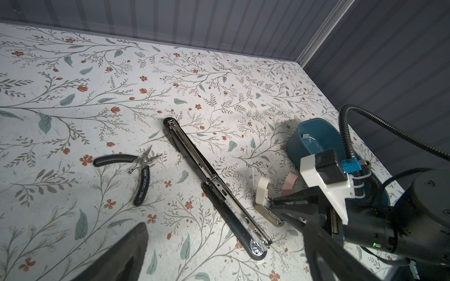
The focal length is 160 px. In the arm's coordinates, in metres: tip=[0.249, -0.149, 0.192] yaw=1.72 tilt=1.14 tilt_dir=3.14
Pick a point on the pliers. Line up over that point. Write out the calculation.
Pliers: pixel (116, 158)
Spot straight below the gripper: (183, 253)
Offset right in the picture ~ -0.128 m
Offset up in the picture ~ 0.117 m
Picture right, in the arm's axes = (cos(yaw), sin(yaw)) = (cos(1.72), sin(1.72)) = (-0.149, 0.989)
Picture up, in the arm's axes = (-sin(yaw), cos(yaw)) = (-0.989, -0.149)
Move = offset right * picture right + offset up * picture up = -0.128 * (-0.149, 0.989) + 0.117 * (-0.989, -0.149) = (-0.097, -0.144) m
Target = tip + move = (0.249, -0.149) + (-0.097, -0.144) = (0.152, -0.293) m
Distance to move = sqrt((-0.097)**2 + (-0.144)**2) = 0.174 m
Lined up to begin with (within 0.02 m)? 0.174 >= 0.02, so no
